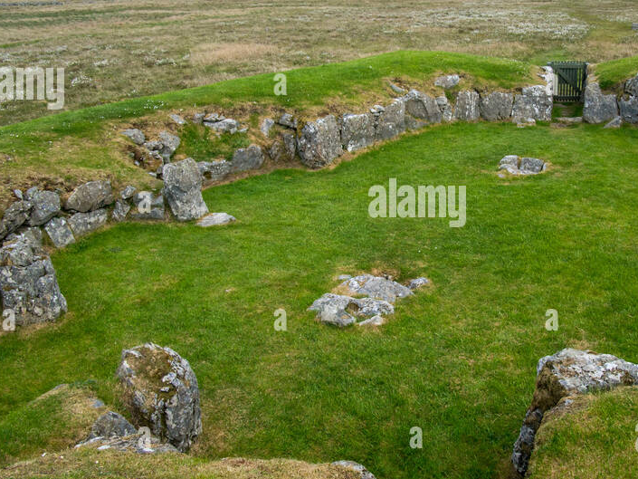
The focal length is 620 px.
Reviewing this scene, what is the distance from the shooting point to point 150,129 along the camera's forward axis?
33228mm

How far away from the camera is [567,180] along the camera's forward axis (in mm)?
29961

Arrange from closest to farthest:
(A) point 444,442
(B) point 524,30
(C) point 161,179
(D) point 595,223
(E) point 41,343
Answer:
(A) point 444,442, (E) point 41,343, (D) point 595,223, (C) point 161,179, (B) point 524,30

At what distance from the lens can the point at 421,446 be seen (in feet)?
51.2

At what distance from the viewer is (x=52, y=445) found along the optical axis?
597 inches

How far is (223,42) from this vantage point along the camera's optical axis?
2620 inches

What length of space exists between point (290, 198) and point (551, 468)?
21.0m

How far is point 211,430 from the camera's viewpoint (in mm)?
17061

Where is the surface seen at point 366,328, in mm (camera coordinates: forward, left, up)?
(20264, -1585, -2921)

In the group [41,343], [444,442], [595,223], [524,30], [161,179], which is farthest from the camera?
[524,30]

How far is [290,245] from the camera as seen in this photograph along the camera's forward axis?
26172 millimetres

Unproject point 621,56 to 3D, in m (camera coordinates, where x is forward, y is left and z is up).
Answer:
(52.51, -27.33, 16.65)

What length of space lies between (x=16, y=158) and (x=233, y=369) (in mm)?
15936

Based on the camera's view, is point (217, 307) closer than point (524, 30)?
Yes

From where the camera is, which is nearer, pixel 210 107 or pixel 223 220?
pixel 223 220

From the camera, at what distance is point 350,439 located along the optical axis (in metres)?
16.1

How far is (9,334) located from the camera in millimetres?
21683

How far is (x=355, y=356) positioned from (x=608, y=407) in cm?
807

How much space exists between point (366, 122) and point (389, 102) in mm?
2738

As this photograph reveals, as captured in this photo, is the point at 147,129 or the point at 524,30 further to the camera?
the point at 524,30

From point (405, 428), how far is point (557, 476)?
5.03 m

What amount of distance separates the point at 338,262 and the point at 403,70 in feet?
69.3

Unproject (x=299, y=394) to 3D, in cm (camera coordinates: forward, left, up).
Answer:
(1788, 49, -443)
